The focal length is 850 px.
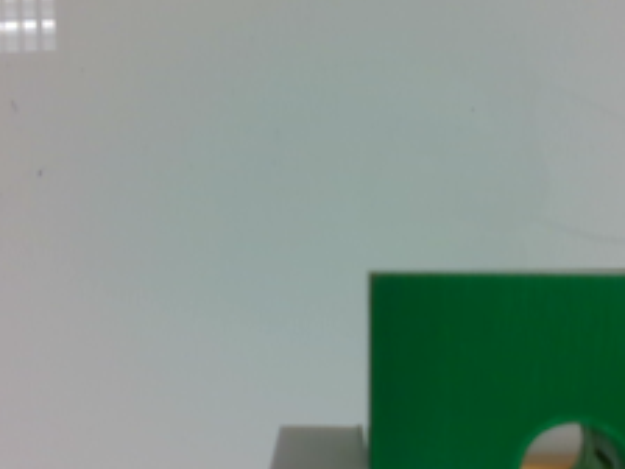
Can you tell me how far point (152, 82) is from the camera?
0.371m

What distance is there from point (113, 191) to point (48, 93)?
1.96 inches

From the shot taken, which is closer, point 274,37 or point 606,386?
point 606,386

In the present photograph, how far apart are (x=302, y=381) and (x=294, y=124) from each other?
0.365 feet

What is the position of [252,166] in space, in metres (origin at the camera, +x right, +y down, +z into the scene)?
(-0.026, -0.030, 0.370)

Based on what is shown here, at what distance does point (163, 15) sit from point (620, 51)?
0.195 m

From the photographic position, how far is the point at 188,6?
36.9cm

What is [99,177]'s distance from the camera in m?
0.374

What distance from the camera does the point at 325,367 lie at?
37.1 cm

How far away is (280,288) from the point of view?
1.217 feet

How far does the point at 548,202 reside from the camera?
363 millimetres

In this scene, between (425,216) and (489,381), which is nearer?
(489,381)

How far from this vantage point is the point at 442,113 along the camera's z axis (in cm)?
36.4

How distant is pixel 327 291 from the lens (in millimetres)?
370

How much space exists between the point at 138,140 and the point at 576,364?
0.293 meters

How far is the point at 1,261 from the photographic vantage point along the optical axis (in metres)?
0.378

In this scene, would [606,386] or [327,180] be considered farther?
[327,180]

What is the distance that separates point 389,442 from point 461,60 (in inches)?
11.01

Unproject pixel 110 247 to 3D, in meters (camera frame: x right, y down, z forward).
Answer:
(-0.087, 0.005, 0.375)

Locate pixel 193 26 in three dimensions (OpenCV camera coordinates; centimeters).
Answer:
(-5.1, -8.9, 36.9)

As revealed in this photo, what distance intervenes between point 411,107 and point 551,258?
8.8 cm
